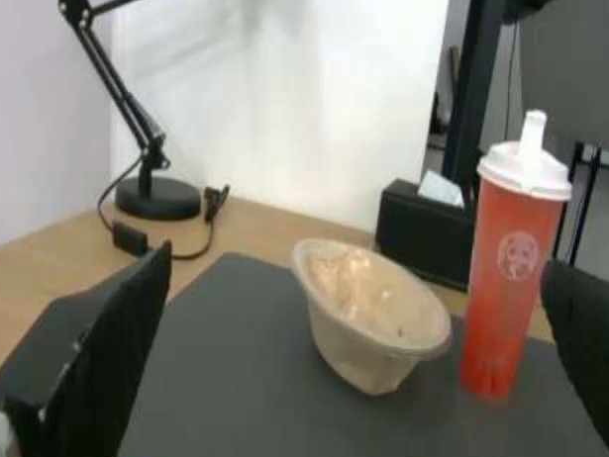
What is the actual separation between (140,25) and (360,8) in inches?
18.36

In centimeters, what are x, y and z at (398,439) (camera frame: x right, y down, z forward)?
(8.5, 14.2, 41.9)

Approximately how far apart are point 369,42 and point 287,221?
0.967ft

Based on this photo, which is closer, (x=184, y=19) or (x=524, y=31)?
(x=184, y=19)

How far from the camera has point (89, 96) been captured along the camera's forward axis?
3.610ft

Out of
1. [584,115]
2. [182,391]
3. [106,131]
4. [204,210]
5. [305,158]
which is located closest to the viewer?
[182,391]

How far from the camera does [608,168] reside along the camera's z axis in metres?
2.649

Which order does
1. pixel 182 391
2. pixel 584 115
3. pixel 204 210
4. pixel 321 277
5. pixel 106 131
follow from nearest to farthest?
pixel 182 391, pixel 321 277, pixel 204 210, pixel 106 131, pixel 584 115

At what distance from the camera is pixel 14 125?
1.000 m

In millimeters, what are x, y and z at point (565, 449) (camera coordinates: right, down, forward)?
(251, 159, 438)

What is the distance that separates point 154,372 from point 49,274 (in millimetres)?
229

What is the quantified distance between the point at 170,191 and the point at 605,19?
1.573m

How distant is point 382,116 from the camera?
3.031 ft

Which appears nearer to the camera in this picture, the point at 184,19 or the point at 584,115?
the point at 184,19

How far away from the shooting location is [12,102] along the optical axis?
99.0 cm

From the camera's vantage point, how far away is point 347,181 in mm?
961

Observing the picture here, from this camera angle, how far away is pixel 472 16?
1.060m

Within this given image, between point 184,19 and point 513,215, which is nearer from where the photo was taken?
point 513,215

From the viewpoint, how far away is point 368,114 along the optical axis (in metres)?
0.930

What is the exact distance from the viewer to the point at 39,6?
98.7 cm

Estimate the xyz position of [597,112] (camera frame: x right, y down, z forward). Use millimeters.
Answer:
(1091, -325, 1763)

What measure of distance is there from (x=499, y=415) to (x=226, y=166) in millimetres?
706

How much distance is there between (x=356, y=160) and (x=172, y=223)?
1.198ft
